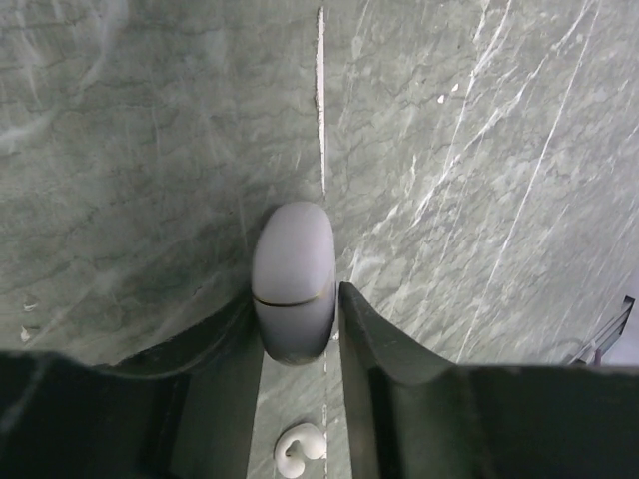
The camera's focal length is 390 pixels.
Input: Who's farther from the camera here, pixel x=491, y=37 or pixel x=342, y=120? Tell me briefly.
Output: Pixel x=491, y=37.
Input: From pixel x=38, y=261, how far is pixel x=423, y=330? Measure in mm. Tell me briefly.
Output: roughly 206 millimeters
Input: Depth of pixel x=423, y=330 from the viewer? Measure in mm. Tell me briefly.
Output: Estimated at 245 millimeters.
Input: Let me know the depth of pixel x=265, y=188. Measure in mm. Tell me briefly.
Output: Around 138 millimeters.
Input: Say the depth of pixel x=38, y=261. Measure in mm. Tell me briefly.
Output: Roughly 103 millimeters.
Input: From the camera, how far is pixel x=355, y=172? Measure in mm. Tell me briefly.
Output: The camera is 162 millimeters from pixel x=355, y=172.
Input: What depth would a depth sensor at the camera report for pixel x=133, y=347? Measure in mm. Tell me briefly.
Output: Its depth is about 128 millimeters.
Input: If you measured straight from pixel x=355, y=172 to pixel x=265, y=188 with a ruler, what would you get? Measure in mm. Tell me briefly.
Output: Estimated: 43 millimeters.
